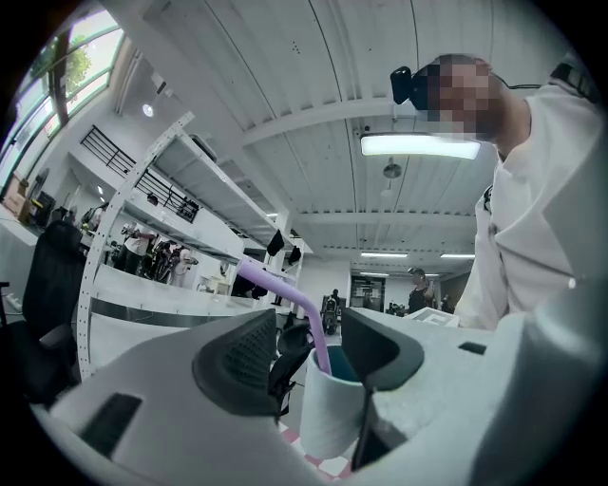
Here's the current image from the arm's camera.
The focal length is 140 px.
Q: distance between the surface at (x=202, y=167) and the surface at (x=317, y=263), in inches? Best guess: 197.0 in.
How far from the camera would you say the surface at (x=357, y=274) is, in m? Looks like 5.253 m.
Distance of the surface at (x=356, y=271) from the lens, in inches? I'd estimate 207.4 in.
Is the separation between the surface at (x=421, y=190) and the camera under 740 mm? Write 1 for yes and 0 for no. 0
